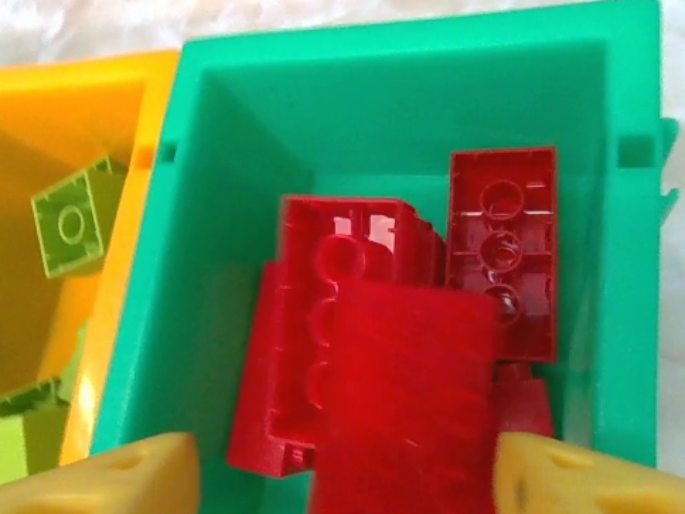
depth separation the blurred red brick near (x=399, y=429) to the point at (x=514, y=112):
33 millimetres.
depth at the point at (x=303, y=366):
141 millimetres.
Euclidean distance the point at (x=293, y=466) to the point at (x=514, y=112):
116 millimetres.
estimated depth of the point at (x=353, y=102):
154 millimetres.
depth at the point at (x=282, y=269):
143 millimetres.
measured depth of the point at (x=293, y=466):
161 millimetres.
